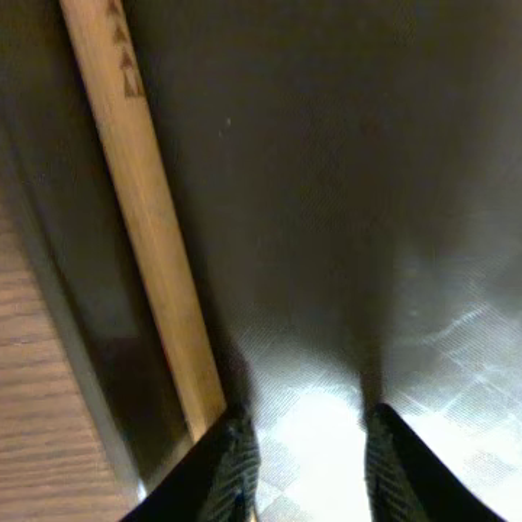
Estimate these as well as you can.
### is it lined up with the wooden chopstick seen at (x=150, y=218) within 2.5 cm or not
no

